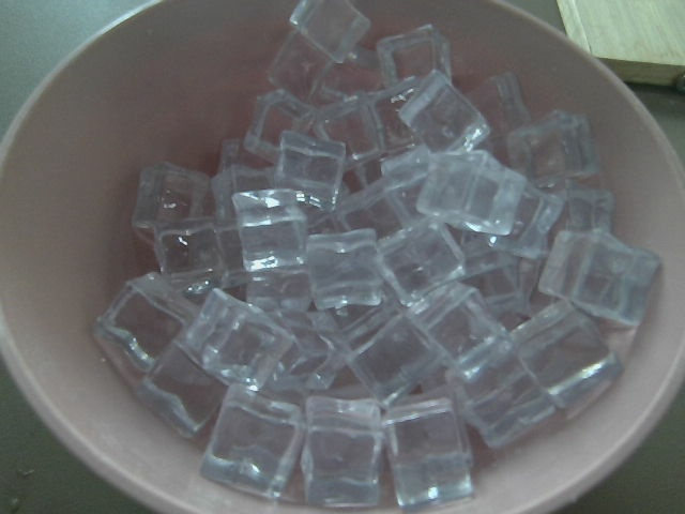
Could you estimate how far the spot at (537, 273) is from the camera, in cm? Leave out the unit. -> 18.0
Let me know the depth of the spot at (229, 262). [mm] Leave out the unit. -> 199
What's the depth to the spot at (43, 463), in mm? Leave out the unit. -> 190
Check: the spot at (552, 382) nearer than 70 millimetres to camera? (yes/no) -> No.
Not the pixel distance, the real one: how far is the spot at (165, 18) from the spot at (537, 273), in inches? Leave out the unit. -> 6.5
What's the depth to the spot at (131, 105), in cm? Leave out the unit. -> 19.2
